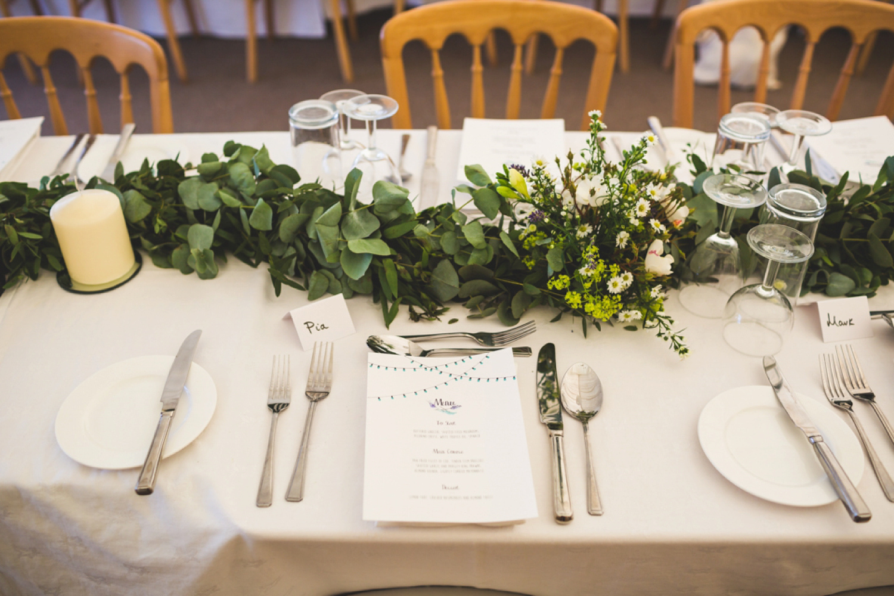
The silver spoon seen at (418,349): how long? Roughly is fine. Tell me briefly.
About 6 inches.
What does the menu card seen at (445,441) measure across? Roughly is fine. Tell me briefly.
6 inches wide.
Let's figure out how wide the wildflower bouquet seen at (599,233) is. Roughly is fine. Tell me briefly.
About 9 inches, judging by the image.
